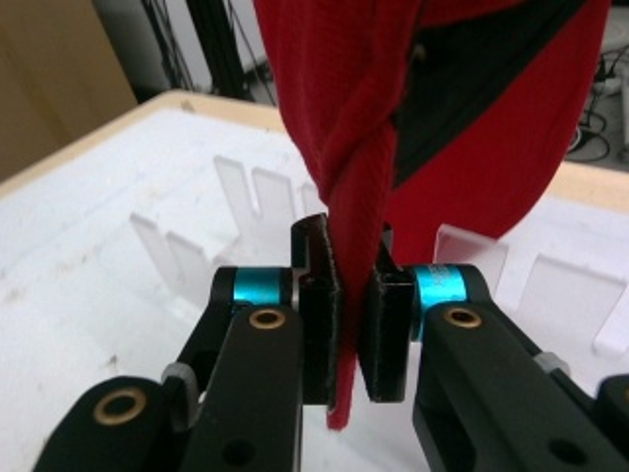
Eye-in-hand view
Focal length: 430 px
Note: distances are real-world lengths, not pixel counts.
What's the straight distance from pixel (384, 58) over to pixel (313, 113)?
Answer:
1.8 cm
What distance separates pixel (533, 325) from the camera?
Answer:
18.9 cm
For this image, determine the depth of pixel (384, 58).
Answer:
6.8 cm
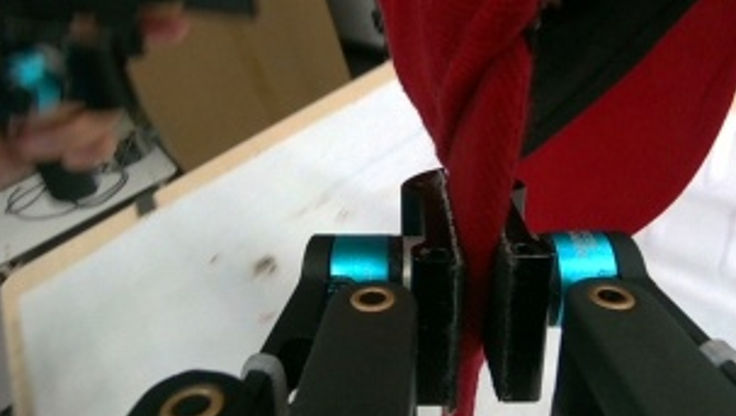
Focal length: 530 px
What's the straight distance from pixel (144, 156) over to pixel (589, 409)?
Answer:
223.1 cm
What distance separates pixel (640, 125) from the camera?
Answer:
15.7 cm
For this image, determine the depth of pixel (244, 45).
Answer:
185.7 cm
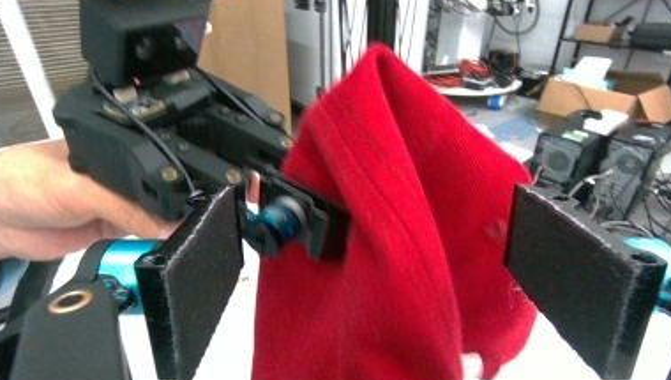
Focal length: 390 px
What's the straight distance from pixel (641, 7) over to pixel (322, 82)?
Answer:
233.9 cm
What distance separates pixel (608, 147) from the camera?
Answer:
150.3 cm
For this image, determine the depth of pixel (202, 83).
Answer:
19.1 cm
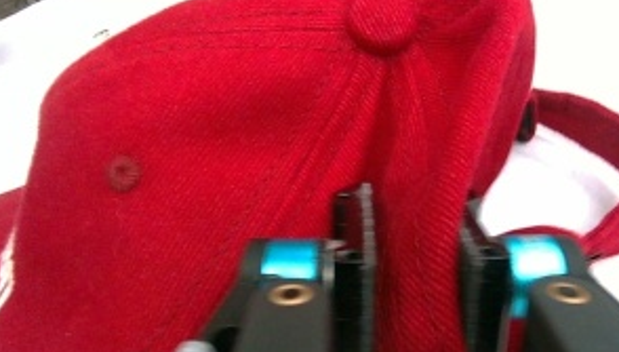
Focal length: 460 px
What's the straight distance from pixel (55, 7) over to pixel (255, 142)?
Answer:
47.4 cm
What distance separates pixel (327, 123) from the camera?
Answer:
12.6 cm
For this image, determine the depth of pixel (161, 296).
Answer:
11.8 cm
